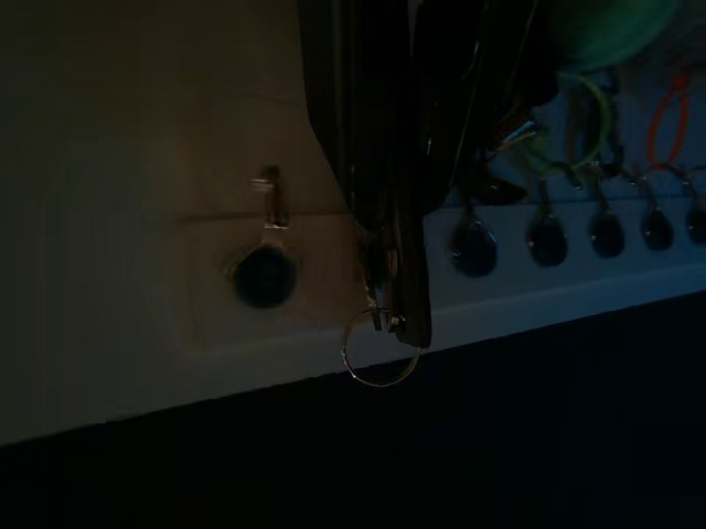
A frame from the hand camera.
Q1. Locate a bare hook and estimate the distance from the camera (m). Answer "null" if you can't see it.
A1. <266, 276>, 0.13 metres

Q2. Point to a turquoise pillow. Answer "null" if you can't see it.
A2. null

